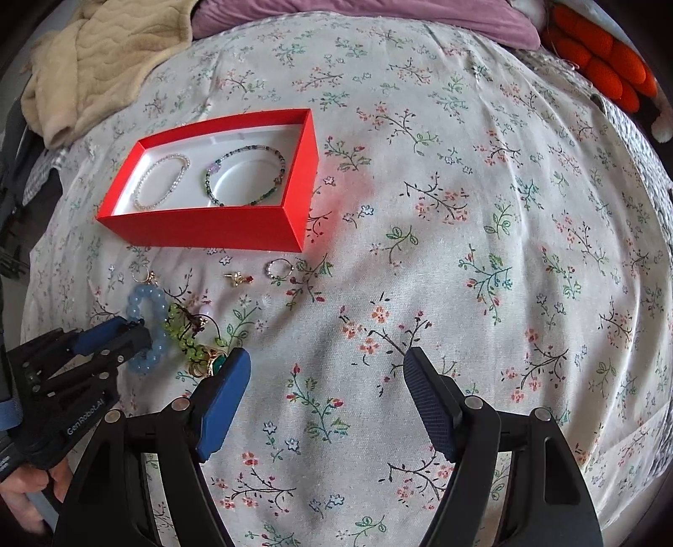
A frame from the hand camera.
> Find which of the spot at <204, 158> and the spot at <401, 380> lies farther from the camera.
The spot at <204, 158>.
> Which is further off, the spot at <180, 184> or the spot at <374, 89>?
The spot at <374, 89>.
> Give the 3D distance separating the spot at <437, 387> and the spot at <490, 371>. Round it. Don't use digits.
Eleven centimetres.
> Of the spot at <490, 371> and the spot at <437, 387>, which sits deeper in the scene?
The spot at <490, 371>.
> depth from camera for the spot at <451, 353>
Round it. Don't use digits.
Sixteen centimetres.
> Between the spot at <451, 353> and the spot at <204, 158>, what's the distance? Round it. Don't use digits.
Twenty-six centimetres.
